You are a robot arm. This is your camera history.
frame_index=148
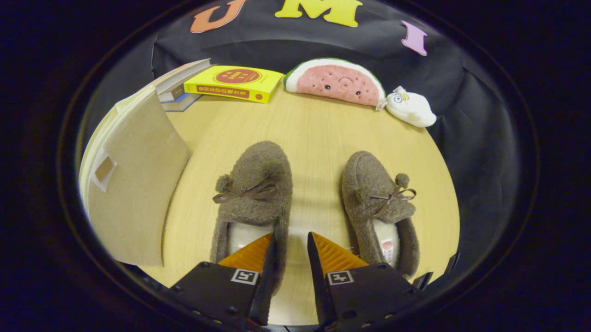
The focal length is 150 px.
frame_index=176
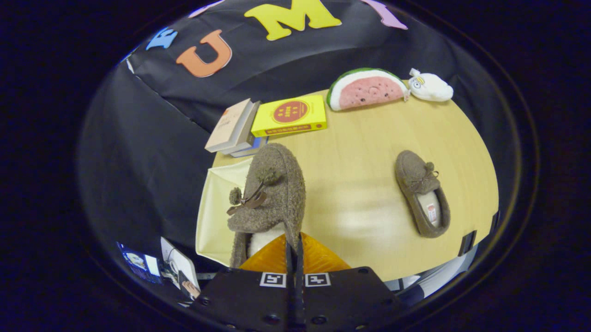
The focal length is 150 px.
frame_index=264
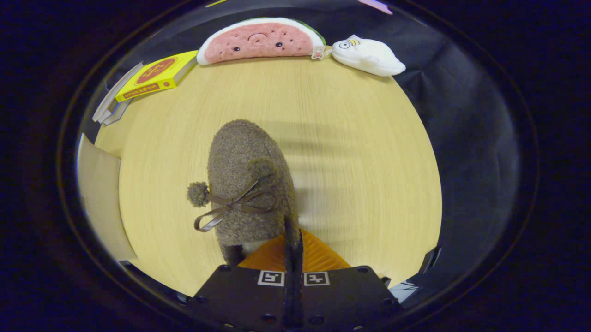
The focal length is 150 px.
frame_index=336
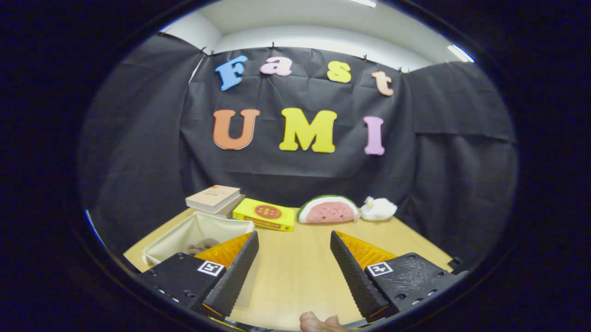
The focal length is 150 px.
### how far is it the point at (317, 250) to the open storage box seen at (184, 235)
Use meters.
Approximately 0.428 m.

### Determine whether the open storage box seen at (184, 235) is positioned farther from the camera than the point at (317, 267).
No.

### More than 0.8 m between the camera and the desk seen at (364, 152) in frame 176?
No.

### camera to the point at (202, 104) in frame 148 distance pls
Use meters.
Approximately 0.298 m.

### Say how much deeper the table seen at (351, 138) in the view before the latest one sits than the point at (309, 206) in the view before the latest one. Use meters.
Approximately 0.045 m.

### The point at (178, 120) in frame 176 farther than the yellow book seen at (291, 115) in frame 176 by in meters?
Approximately 0.220 m.

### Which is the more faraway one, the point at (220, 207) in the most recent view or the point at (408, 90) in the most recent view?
The point at (408, 90) in the most recent view.

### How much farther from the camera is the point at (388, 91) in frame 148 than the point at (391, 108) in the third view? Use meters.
0.278 m.

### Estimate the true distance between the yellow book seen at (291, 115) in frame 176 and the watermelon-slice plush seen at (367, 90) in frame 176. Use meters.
Approximately 0.279 m.

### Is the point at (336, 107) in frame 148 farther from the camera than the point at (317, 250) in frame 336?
No.

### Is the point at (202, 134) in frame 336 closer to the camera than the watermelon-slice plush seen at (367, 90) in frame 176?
No.

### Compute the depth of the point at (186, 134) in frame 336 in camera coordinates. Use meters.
Approximately 0.829 m.

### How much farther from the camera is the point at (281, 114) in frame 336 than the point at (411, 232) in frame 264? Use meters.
0.718 m.

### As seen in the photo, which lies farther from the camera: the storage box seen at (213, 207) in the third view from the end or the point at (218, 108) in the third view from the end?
The point at (218, 108) in the third view from the end.

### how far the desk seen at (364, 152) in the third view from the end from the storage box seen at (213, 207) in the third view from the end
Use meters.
Approximately 0.438 m.

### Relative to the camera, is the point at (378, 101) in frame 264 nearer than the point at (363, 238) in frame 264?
No.

